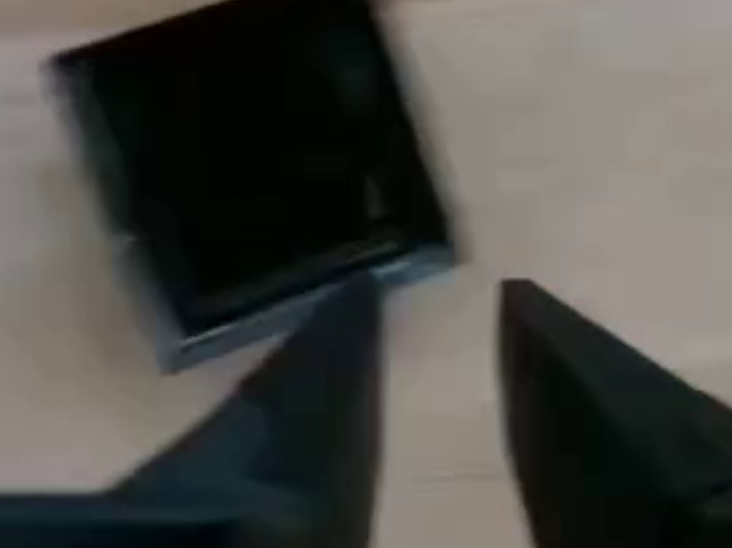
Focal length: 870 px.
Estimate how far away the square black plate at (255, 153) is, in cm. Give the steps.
Actual span ≈ 6.5 cm
Edge pixels: (106, 215), (412, 113)
Apparent span = √((412 - 106)² + (215 - 113)²) = 323 px
Depth = focal length · actual span / apparent span = 870 · 6.5 / 323 = 17.5 cm
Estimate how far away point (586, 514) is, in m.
0.073
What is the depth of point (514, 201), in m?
0.197
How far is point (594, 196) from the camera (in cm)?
20.0
